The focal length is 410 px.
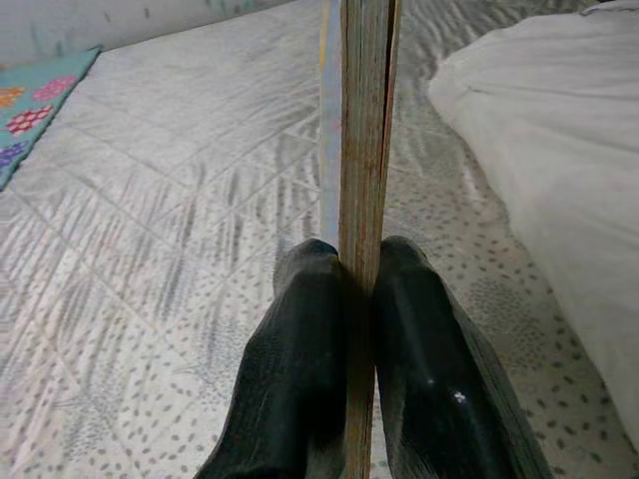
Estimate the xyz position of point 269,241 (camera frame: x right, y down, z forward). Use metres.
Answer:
(-0.069, 0.009, 0.563)

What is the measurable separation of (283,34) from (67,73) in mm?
674

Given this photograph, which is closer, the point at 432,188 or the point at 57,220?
the point at 432,188

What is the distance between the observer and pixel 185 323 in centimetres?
50.0

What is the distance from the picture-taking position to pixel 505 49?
1.714 feet

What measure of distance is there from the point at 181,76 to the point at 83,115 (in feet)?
0.848

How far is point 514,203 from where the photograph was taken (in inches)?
16.29

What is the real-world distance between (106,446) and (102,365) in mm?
101

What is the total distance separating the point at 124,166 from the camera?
79.2 centimetres

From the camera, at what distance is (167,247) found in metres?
0.602

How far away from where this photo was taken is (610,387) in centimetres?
30.1

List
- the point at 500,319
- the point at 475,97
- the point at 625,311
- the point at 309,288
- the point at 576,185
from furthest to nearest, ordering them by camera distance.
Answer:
the point at 475,97, the point at 500,319, the point at 576,185, the point at 625,311, the point at 309,288

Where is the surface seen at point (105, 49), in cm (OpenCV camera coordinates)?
(-68.6, -60.1, 129.7)

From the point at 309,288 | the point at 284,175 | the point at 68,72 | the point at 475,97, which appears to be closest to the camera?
the point at 309,288

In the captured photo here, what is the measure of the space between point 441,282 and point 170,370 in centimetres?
45.7

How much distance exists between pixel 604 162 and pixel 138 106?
947 mm

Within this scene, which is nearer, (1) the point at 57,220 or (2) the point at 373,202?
(2) the point at 373,202

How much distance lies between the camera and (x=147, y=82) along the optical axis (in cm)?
104.4

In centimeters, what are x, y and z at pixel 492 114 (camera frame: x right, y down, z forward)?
(20.5, -14.4, 47.5)

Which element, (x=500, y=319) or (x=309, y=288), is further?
(x=500, y=319)

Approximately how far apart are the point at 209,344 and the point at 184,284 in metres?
0.109

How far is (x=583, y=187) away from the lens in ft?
1.135

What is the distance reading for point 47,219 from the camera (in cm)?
73.1
